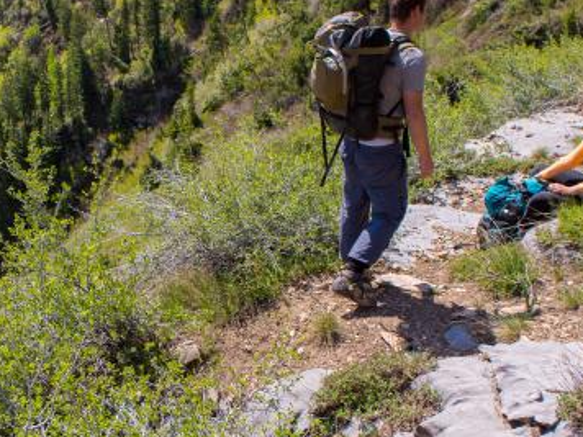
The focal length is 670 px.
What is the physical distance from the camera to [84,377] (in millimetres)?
4501

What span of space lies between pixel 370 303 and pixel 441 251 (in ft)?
3.95

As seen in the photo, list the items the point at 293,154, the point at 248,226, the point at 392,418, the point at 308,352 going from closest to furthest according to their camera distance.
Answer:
1. the point at 392,418
2. the point at 308,352
3. the point at 248,226
4. the point at 293,154

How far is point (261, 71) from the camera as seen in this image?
76.7 feet

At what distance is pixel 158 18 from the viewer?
46.4 m

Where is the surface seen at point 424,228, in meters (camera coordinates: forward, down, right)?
(6.84, 0.11, 1.22)

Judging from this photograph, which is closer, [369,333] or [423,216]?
[369,333]

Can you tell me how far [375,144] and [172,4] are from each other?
46302mm

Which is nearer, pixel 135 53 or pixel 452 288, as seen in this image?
pixel 452 288

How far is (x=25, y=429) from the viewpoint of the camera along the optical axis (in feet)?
10.3

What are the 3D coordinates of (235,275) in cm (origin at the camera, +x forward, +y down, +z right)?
(617, 52, -52)

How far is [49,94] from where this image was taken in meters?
51.4

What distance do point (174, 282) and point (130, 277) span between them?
0.45 m

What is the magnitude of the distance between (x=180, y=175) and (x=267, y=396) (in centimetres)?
354

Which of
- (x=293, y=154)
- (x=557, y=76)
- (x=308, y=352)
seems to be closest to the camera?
(x=308, y=352)

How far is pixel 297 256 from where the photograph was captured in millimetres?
6244

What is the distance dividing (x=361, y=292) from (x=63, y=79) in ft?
159

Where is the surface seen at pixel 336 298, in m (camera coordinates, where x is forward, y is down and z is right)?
(5.72, 0.67, 0.35)

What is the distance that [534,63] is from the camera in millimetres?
11530

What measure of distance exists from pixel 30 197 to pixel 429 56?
11263 mm

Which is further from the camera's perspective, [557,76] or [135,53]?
[135,53]

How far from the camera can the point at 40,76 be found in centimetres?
5260

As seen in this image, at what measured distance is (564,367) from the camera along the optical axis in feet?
14.2
